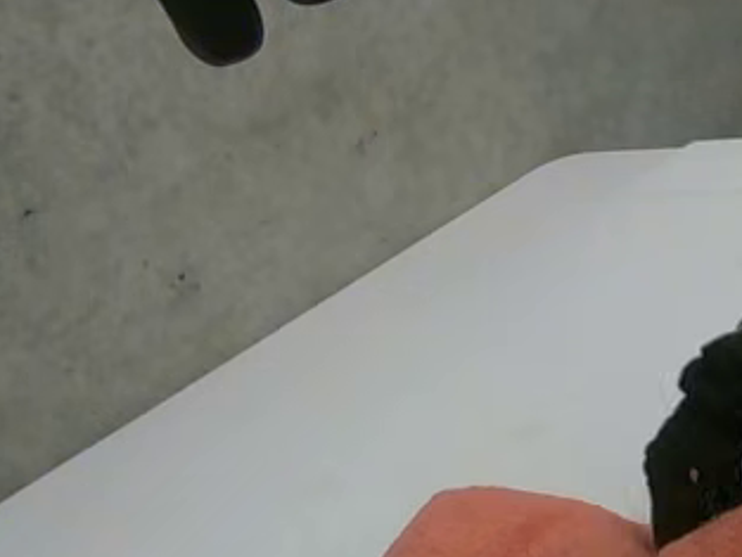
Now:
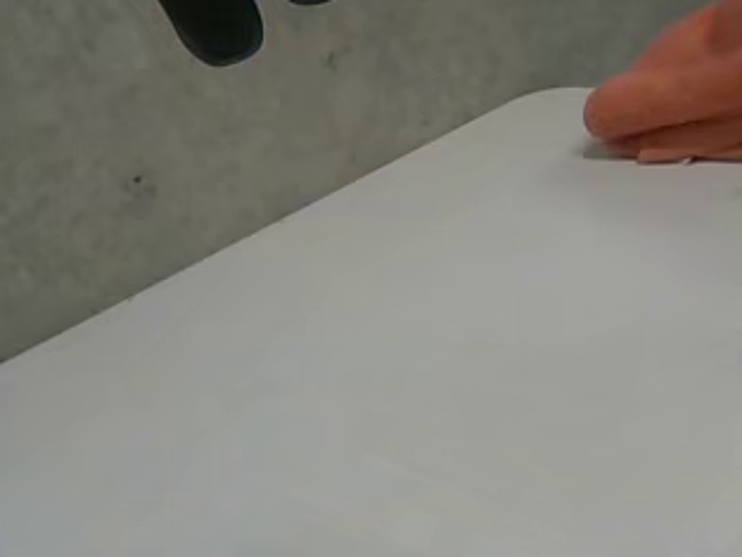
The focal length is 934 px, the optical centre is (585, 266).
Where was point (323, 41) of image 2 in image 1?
[351, 128]
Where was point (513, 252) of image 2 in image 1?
[548, 329]
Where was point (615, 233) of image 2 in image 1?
[646, 305]
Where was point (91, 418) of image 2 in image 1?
[152, 518]
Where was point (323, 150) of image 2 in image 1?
[357, 232]
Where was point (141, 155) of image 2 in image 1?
[184, 252]
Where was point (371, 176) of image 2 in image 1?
[403, 254]
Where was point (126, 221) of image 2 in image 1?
[173, 317]
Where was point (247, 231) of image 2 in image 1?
[288, 317]
